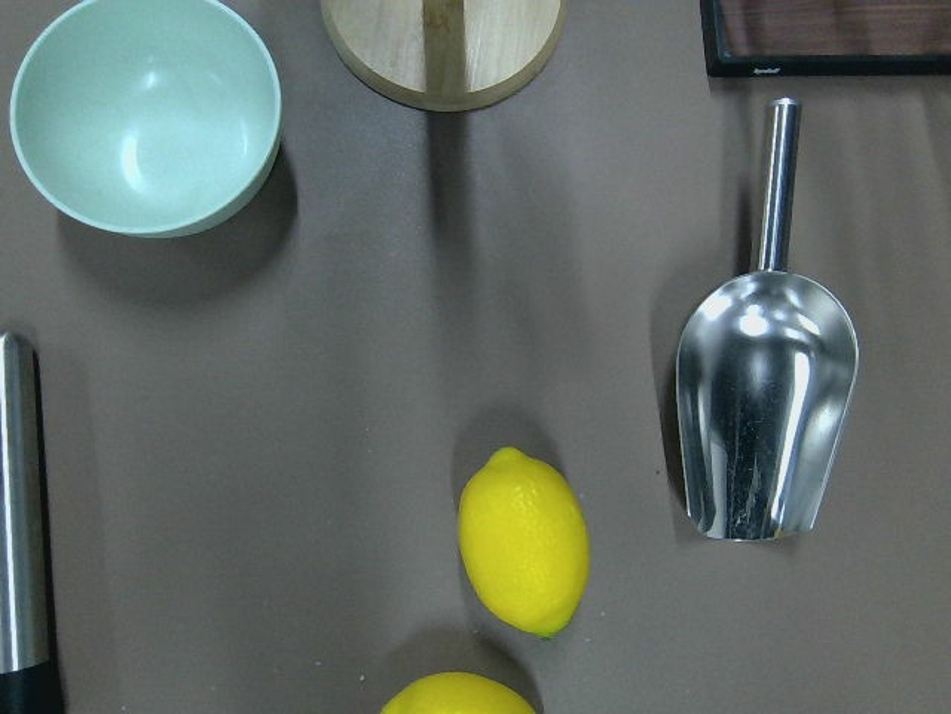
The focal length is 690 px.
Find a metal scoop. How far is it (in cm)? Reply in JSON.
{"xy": [767, 356], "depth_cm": 37.0}
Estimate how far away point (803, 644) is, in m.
0.38
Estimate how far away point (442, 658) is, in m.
0.37
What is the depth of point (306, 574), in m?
0.37
